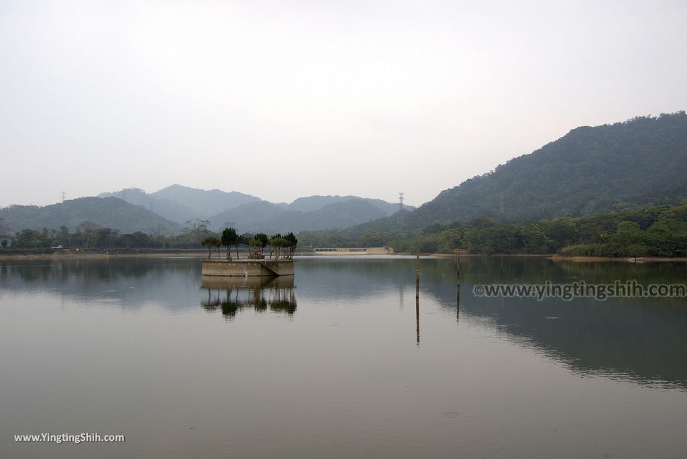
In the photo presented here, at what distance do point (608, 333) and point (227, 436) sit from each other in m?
23.0

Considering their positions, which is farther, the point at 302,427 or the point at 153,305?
the point at 153,305

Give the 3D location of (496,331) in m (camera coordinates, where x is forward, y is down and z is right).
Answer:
(30.48, 5.85, 8.83)

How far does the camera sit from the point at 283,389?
19.1 metres

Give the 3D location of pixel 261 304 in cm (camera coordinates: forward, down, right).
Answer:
(4300, 613, -662)

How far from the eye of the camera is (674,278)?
202 ft

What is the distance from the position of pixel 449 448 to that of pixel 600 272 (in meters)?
69.4

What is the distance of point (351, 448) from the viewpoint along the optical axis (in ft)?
45.9

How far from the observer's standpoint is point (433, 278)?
68438 millimetres

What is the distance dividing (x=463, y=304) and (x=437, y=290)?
11346 mm

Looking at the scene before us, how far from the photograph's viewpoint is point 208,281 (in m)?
63.9

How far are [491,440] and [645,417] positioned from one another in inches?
215

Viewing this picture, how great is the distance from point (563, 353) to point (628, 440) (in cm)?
1052

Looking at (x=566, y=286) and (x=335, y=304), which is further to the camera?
(x=566, y=286)

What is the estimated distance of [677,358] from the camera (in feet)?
77.4

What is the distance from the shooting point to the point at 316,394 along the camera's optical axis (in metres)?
18.5

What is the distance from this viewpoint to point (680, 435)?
14.9 m

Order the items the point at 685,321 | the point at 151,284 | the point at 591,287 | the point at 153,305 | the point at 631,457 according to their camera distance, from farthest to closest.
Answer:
the point at 151,284
the point at 591,287
the point at 153,305
the point at 685,321
the point at 631,457

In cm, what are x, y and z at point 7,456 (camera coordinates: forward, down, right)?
(1366, 586, -868)

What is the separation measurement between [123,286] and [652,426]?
56087mm

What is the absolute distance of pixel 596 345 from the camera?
26344 millimetres

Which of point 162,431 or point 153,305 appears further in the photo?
point 153,305

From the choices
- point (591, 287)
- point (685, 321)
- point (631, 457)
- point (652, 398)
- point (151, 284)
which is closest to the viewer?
point (631, 457)
